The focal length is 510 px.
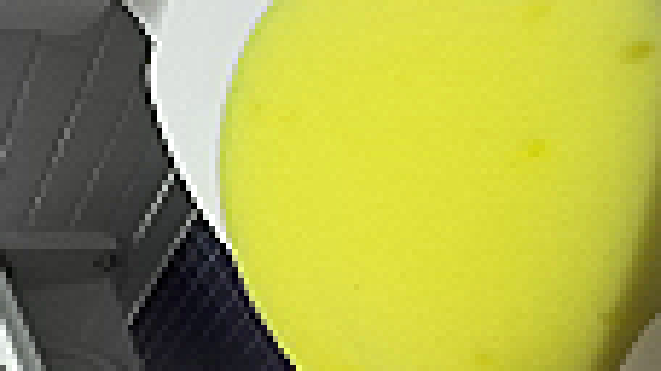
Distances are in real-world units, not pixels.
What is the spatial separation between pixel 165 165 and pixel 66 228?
0.23 metres

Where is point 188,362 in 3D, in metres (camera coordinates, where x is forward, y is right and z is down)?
(1.227, -0.338, 0.424)

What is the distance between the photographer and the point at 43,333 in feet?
3.29

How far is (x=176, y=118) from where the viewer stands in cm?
42.9

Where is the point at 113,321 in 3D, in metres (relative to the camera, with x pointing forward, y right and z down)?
(1.099, -0.461, 0.291)

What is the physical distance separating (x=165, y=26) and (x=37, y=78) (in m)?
0.45

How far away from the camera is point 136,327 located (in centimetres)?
137.9

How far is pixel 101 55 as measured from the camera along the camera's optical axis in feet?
2.65

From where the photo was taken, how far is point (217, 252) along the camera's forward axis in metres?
1.15

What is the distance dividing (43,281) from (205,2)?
867mm

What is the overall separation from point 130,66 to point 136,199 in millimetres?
330

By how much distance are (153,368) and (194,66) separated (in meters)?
1.13

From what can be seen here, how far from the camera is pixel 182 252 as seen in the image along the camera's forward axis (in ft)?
4.06

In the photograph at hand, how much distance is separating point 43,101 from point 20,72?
62mm

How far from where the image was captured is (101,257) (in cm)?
109.7

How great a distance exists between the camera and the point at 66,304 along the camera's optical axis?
3.518ft

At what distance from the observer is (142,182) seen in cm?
104.9

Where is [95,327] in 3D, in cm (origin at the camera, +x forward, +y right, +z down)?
(107.1, -48.5, 29.5)
